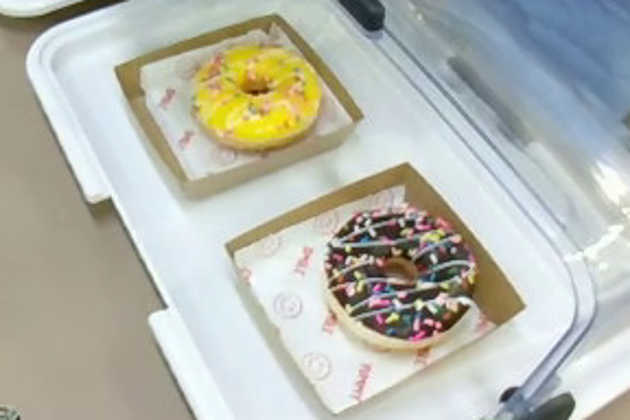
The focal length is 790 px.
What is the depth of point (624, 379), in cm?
42.6
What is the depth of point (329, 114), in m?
0.560
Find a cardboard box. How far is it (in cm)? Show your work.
Location: (313, 145)
Edge pixels: (147, 137), (327, 68)
Size in the image = √((327 - 147)² + (137 - 68)²) = 193 px
Physical size ≈ 14.3 cm
Depth = focal length · physical size / size in the image = 790 · 14.3 / 193 = 58.5 cm
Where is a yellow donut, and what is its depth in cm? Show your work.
Location: (254, 95)
Edge pixels: (193, 98), (320, 98)
Size in the image = 320 - 193 = 127 px
Physical size ≈ 9.1 cm
Depth = focal length · physical size / size in the image = 790 · 9.1 / 127 = 56.6 cm
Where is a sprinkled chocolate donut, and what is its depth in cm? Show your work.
Location: (401, 270)
Edge pixels: (327, 277), (473, 277)
Size in the image = 473 - 327 = 146 px
Physical size ≈ 8.9 cm
Depth = focal length · physical size / size in the image = 790 · 8.9 / 146 = 48.2 cm
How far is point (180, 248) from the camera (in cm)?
51.6
